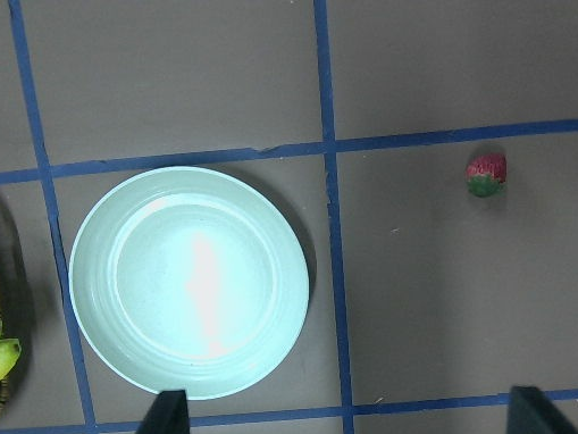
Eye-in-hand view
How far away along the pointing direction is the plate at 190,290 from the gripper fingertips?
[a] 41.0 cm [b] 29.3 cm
[b]

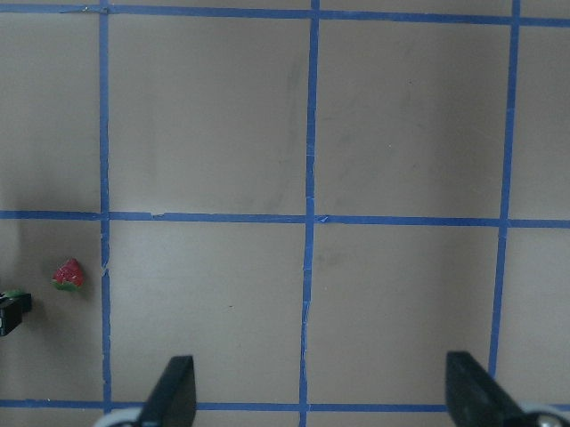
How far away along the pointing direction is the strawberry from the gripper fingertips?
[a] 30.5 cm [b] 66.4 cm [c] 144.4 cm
[a]

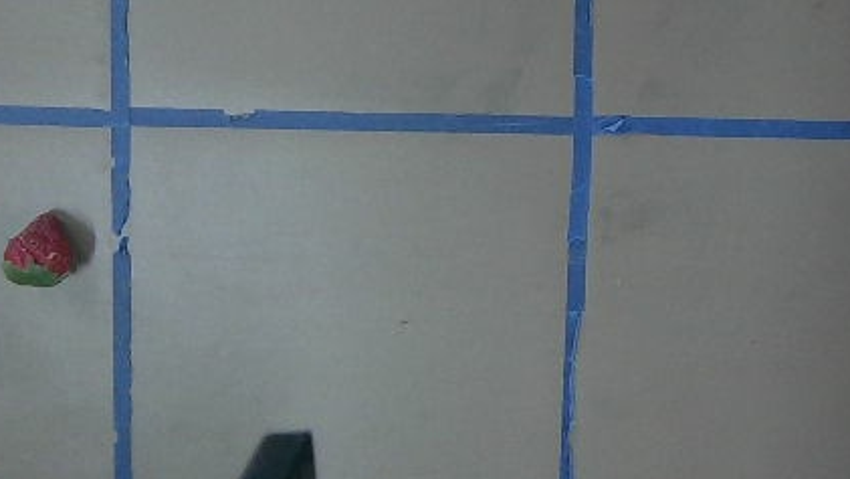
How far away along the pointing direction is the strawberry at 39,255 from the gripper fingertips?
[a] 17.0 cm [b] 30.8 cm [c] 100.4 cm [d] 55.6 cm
[b]

